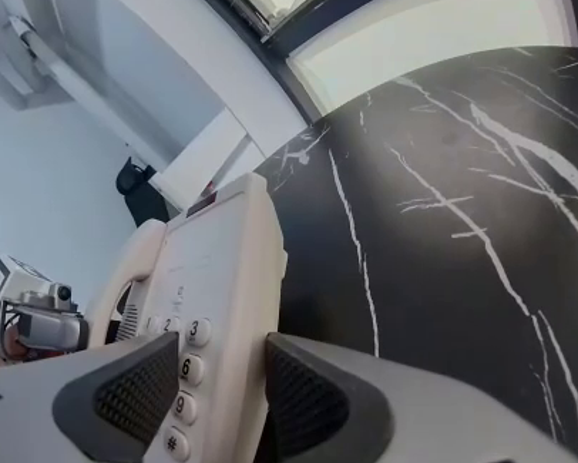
Input: Give a pixel on the telephone, and its distance along the optical axis in centimetres.
Output: column 225, row 285, 10.8 cm
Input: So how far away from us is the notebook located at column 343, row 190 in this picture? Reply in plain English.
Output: I'd need a view that shows the notebook, and this one doesn't.
